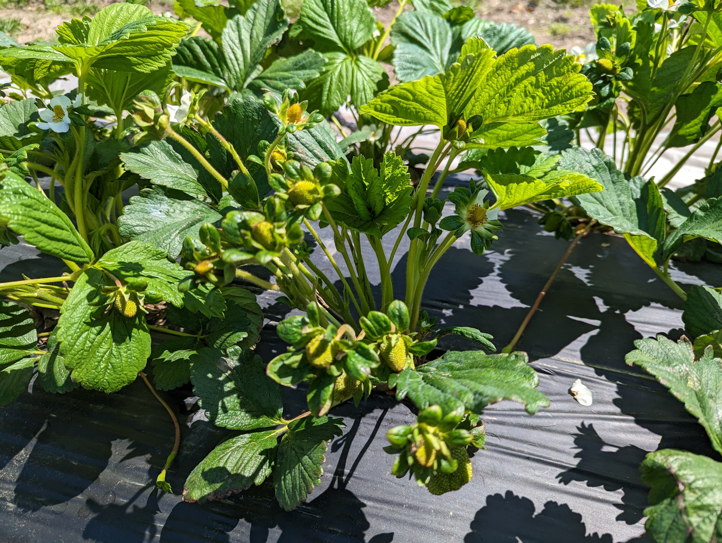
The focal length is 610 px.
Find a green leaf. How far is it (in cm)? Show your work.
Pixel: (471, 382)
Edge pixels: (388, 382), (537, 381)
Span in pixels = √((537 − 388)² + (382 − 381)²) = 149 px
Actual span ≈ 5.7 cm
Depth = focal length × actual span / span in pixels = 610 × 5.7 / 149 = 23.3 cm
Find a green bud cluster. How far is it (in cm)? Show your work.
Pixel: (324, 360)
Edge pixels: (278, 327), (369, 391)
Span in pixels = √((369 − 278)² + (391 − 327)²) = 111 px
Actual span ≈ 4.1 cm
Depth = focal length × actual span / span in pixels = 610 × 4.1 / 111 = 22.5 cm
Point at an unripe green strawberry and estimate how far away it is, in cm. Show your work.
Pixel: (452, 478)
Edge pixels: (434, 493), (468, 454)
Span in pixels = √((468 − 434)² + (493 − 454)²) = 52 px
Actual span ≈ 2.1 cm
Depth = focal length × actual span / span in pixels = 610 × 2.1 / 52 = 24.6 cm
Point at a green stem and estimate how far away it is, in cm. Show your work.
Pixel: (418, 221)
Edge pixels: (406, 305), (441, 138)
Span in pixels = √((441 − 406)² + (305 − 138)²) = 171 px
Actual span ≈ 8.3 cm
Depth = focal length × actual span / span in pixels = 610 × 8.3 / 171 = 29.6 cm
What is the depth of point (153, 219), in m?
0.303
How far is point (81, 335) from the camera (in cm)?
26.4
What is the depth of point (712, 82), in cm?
37.5
